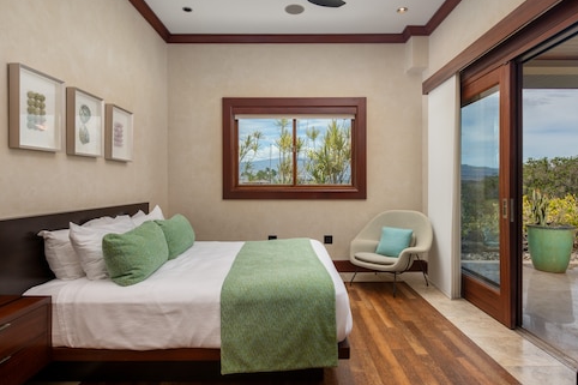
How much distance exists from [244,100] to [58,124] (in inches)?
94.3

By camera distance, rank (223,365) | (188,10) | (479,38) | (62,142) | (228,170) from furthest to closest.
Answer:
(228,170), (188,10), (479,38), (62,142), (223,365)

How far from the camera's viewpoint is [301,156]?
15.3 feet

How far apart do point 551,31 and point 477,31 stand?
88 centimetres

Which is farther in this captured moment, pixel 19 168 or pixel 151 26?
pixel 151 26

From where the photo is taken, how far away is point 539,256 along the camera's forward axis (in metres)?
4.35

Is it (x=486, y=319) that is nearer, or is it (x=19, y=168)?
(x=19, y=168)

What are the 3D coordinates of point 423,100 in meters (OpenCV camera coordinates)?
(1.76, -1.20, 4.44)

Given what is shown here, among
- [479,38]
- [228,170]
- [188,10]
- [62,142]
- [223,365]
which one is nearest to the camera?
[223,365]

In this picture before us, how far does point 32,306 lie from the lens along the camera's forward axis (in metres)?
1.88

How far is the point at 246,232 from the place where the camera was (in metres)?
4.53

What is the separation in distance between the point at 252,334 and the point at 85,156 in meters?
1.95

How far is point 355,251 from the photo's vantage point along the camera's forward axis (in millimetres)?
4232

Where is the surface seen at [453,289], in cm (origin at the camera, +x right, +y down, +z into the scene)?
(174, 102, 359)

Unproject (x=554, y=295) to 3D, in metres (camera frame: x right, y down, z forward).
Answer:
(2.77, 1.07, 3.53)

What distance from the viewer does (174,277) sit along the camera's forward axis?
2.24 m

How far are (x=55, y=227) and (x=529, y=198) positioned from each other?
17.0 ft

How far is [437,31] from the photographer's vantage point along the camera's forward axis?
13.0 ft

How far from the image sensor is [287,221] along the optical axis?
4520 millimetres

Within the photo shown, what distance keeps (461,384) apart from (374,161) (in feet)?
9.51

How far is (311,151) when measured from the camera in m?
4.66

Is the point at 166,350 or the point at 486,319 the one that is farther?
the point at 486,319

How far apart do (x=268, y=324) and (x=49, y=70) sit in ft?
7.26
